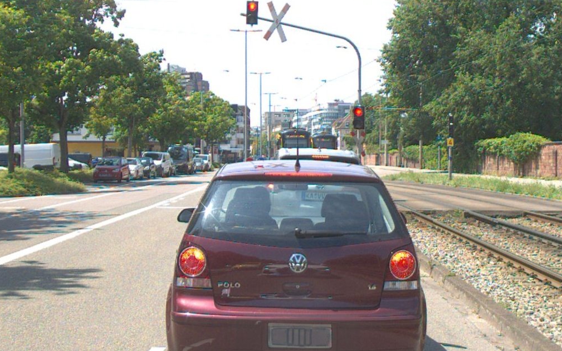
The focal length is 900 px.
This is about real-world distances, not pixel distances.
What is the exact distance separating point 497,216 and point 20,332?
18286 millimetres

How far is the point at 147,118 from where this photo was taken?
2854 inches

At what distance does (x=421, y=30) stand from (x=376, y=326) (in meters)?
69.3

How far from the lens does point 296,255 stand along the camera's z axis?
5181 mm

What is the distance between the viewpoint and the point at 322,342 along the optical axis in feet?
17.3

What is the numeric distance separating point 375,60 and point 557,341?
73.4 metres

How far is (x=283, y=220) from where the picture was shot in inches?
252

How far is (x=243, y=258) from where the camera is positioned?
5233mm

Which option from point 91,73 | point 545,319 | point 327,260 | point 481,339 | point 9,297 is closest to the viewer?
point 327,260

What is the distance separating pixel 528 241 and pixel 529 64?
51.5 metres

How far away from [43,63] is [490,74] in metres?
36.4

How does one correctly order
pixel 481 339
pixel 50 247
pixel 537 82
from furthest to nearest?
1. pixel 537 82
2. pixel 50 247
3. pixel 481 339

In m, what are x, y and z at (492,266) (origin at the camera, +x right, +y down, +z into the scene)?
(3.05, 1.26, 12.97)

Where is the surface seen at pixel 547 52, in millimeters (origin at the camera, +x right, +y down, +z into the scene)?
(20177, -8941, 67521)

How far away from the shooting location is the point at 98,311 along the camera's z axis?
29.2 feet

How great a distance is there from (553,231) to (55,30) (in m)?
35.2

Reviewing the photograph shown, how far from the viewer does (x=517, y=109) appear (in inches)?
2682

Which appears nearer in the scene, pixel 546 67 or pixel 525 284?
pixel 525 284

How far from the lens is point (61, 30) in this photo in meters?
48.9

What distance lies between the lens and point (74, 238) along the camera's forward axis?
1632cm

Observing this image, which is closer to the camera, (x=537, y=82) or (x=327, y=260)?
(x=327, y=260)

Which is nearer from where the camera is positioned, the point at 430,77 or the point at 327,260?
the point at 327,260

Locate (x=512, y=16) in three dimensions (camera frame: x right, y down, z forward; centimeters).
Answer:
(1698, -1114, 6552)
